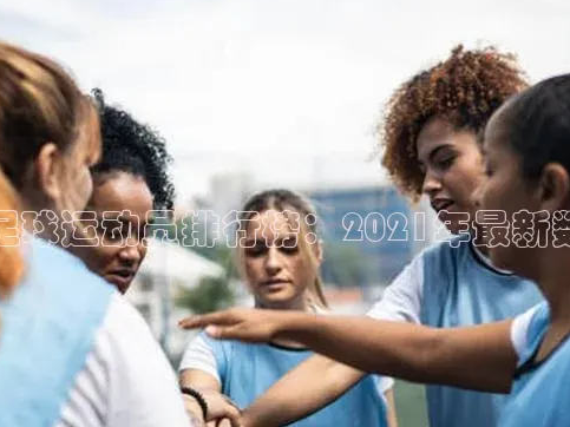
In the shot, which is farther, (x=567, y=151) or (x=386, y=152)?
(x=386, y=152)

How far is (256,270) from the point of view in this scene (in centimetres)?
288

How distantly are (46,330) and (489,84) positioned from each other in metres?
1.86

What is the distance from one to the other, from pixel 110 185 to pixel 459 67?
1.21 metres

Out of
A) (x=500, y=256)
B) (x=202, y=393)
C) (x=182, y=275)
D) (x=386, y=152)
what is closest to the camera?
(x=500, y=256)

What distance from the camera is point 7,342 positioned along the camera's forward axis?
1.05m

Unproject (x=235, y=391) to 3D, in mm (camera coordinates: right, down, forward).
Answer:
(-153, 550, 2447)

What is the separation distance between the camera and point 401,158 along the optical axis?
9.61 feet

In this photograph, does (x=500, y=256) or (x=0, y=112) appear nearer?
(x=0, y=112)

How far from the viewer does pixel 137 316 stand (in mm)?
1155

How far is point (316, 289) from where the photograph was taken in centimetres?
307

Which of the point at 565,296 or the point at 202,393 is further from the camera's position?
the point at 202,393

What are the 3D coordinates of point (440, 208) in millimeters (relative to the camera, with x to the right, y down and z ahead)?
(489, -17, 2455)

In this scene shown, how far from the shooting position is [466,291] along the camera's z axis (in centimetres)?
230

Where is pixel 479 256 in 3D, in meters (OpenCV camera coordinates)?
(0.59, 0.13, 2.35)

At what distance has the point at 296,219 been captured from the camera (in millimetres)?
2986

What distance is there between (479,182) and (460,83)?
1.24ft

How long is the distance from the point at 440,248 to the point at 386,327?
0.81 meters

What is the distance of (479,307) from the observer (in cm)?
225

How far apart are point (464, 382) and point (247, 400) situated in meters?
0.96

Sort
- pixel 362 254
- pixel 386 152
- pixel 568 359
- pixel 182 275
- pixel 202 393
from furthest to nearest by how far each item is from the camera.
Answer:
pixel 362 254 > pixel 182 275 > pixel 386 152 > pixel 202 393 > pixel 568 359

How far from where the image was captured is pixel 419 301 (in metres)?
2.40

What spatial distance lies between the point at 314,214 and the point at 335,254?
66.1m
